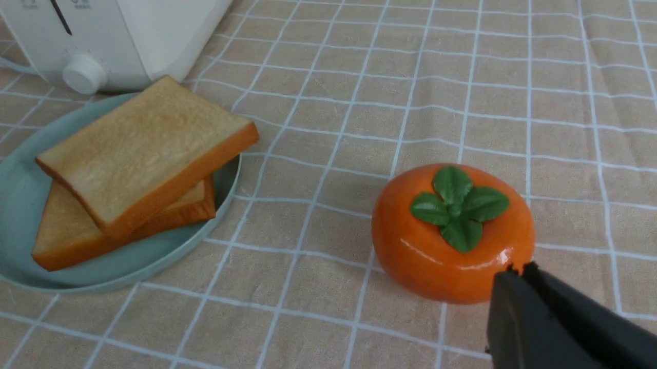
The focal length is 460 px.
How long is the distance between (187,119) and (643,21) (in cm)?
42.8

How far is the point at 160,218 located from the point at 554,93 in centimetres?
32.3

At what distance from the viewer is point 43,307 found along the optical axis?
297 millimetres

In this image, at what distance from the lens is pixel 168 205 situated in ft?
0.97

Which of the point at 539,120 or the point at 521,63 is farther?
the point at 521,63

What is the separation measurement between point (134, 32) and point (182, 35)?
5.2 cm

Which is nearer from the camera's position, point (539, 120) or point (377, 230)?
point (377, 230)

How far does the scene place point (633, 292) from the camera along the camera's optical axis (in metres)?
0.27

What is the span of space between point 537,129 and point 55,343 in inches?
14.33

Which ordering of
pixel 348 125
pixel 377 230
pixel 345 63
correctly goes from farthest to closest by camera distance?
1. pixel 345 63
2. pixel 348 125
3. pixel 377 230

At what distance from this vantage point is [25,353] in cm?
27.9

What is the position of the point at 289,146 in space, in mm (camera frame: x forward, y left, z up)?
(373, 39, 37)

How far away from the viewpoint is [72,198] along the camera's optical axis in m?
0.32

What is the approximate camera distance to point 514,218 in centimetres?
24.4

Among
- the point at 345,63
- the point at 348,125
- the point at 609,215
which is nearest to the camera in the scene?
the point at 609,215

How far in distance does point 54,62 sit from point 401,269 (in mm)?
335

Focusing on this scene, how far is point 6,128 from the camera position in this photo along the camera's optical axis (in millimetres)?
420

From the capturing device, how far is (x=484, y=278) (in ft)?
0.78

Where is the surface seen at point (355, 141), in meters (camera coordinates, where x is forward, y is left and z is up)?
(0.372, -0.014, 0.041)

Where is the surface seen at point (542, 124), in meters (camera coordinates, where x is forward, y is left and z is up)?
(0.367, -0.160, 0.054)

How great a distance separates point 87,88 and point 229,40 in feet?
0.51

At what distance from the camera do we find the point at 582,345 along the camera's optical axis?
83mm

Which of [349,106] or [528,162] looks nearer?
[528,162]
